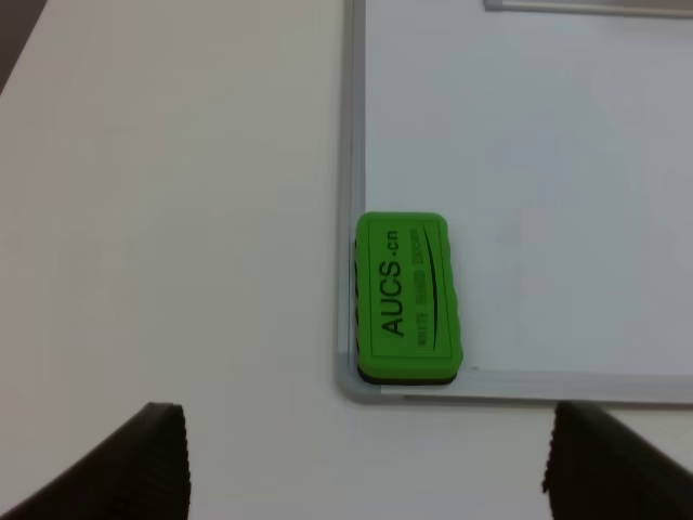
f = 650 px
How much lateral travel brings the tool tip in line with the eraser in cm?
Maybe 3.0 cm to the right.

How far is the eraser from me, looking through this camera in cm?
Depth: 37.1 cm.

